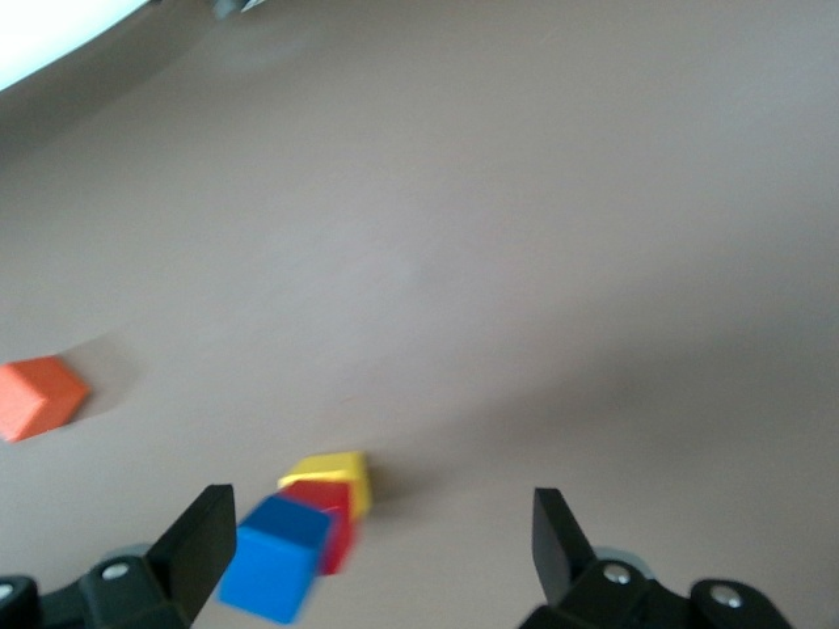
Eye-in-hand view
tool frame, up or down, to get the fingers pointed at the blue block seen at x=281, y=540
Down
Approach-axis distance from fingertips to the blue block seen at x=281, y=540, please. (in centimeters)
12.0 cm
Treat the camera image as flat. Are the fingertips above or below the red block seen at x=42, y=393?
Below
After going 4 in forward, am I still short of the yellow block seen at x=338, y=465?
Yes
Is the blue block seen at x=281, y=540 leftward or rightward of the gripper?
Left
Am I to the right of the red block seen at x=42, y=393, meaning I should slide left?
Yes
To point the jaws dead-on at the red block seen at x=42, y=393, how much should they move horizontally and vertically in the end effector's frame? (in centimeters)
30.9 cm left, 3.6 cm down
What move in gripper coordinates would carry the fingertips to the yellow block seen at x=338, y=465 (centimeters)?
5.4 cm left, 8.6 cm down, 23.1 cm forward
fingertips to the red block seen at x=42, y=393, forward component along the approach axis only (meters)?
0.263 m
